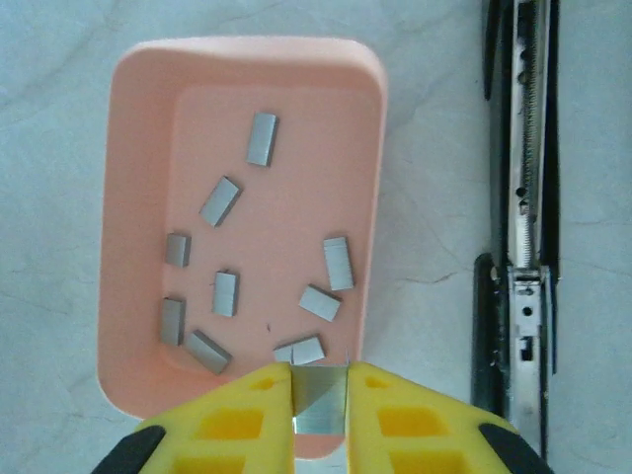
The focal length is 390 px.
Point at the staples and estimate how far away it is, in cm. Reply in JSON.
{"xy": [225, 292], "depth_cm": 21.7}
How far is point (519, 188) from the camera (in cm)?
16.0
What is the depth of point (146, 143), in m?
0.205
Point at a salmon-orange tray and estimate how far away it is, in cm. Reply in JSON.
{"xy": [119, 197], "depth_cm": 19.3}
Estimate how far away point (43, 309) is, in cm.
25.4
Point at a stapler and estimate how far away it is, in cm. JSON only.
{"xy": [518, 197], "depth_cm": 16.0}
